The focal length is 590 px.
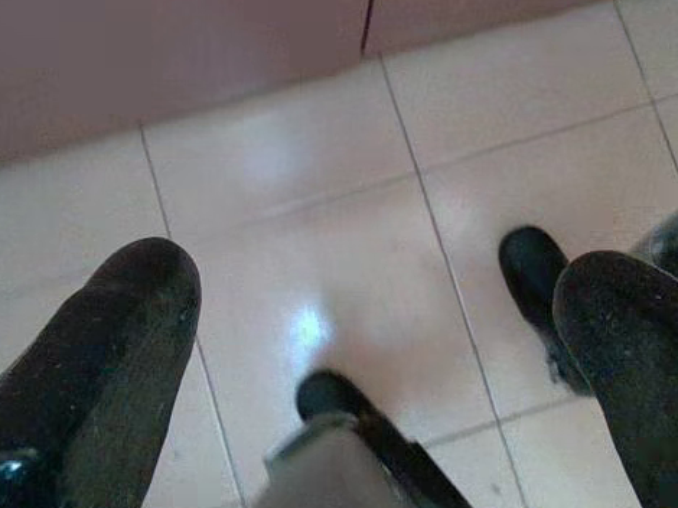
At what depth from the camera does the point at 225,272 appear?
668 mm

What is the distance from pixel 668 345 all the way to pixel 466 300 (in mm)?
599

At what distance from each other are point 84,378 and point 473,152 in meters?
0.652

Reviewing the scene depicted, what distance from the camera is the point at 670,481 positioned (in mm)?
74

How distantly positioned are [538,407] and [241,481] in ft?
1.114

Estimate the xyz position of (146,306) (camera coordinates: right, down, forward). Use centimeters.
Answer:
(-2.6, 0.7, 7.8)

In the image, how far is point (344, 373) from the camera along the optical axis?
2.171ft

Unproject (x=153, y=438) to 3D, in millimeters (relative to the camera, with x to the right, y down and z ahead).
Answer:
(-26, 26, 84)

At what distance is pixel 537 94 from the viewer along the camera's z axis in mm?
676

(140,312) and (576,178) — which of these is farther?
(576,178)

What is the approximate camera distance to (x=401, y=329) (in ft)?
2.173

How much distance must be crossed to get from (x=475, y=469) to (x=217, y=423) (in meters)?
0.291

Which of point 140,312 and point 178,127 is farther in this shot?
point 178,127

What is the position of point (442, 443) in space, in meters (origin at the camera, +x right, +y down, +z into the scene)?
(0.114, 0.210, 0.655)

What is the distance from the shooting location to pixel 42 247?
2.188 feet

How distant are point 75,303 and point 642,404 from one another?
7.6cm

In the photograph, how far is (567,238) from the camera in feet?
2.195

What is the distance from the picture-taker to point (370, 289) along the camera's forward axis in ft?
2.185

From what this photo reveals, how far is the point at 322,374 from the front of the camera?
66.2cm
